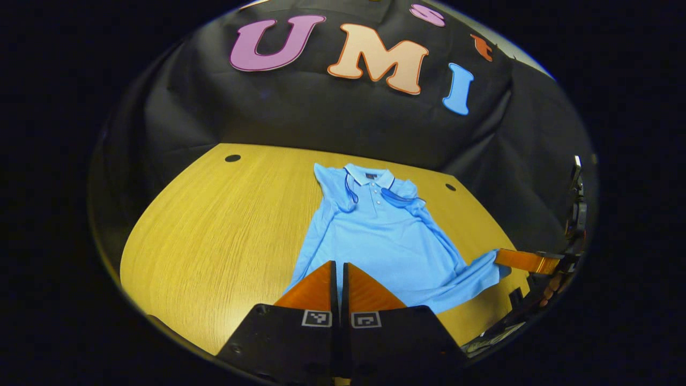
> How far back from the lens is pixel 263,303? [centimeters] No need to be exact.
17
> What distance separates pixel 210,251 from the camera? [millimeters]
210
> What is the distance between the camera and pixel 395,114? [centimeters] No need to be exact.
52
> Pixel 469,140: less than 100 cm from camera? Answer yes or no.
Yes
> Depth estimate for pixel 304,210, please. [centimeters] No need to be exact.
35
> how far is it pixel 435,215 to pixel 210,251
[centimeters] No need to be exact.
52
